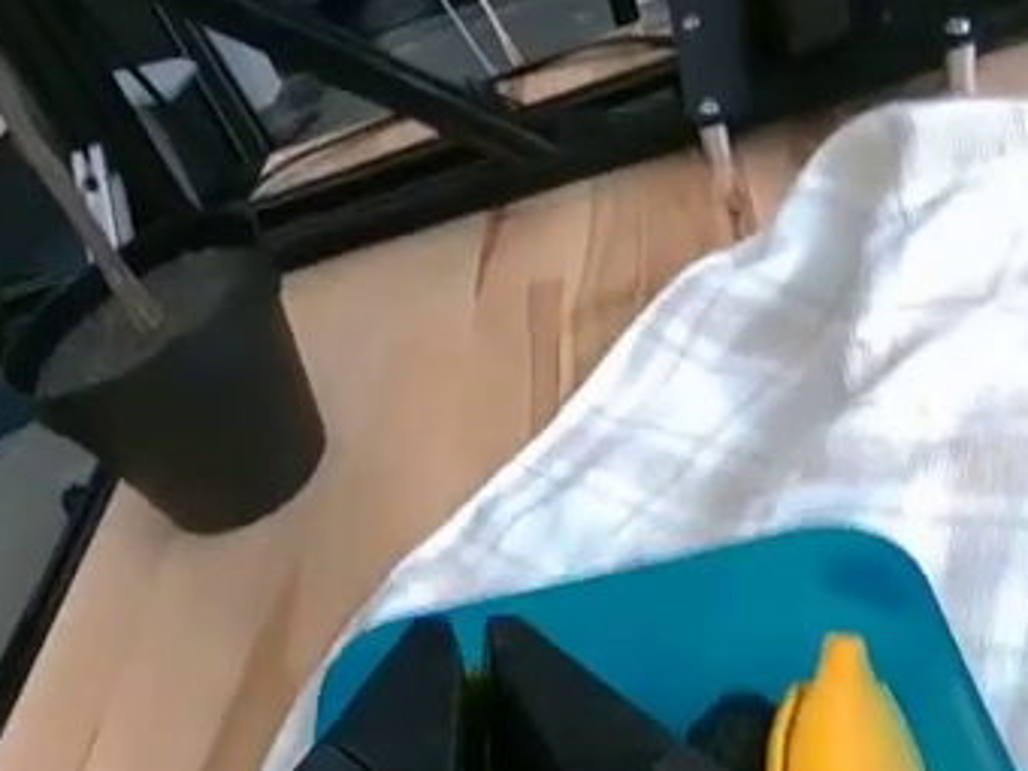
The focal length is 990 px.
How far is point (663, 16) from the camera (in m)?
0.602
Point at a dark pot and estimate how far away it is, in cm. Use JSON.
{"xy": [188, 403], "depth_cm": 37.5}
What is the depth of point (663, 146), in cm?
49.9
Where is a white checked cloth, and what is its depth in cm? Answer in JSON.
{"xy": [993, 367], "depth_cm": 28.2}
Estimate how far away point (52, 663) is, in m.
0.414
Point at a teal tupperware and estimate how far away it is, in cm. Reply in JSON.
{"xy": [699, 627], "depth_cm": 22.2}
